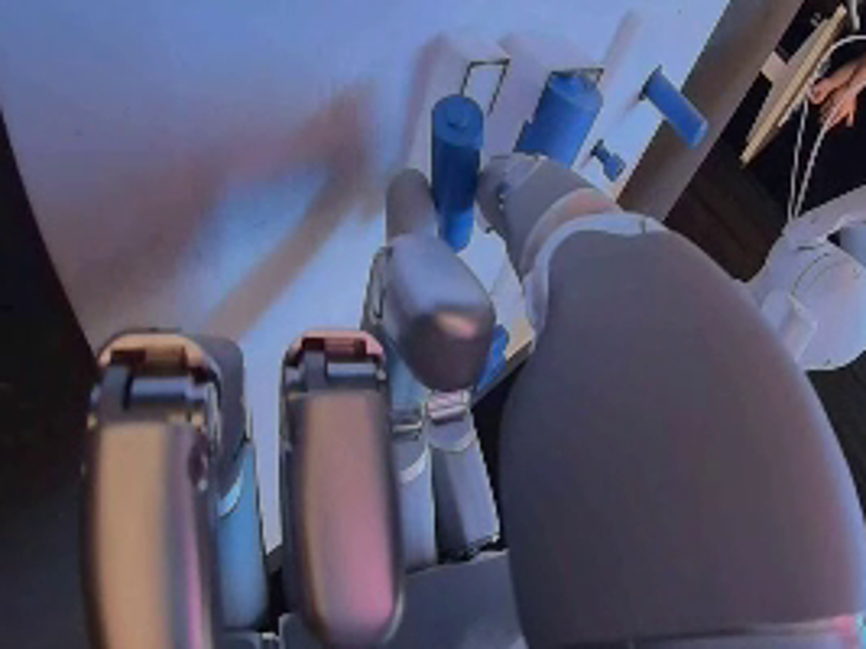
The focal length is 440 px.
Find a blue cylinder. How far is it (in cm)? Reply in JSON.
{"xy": [569, 102], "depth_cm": 15.2}
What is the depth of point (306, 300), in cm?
15.8
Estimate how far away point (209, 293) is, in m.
0.12
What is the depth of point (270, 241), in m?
0.13
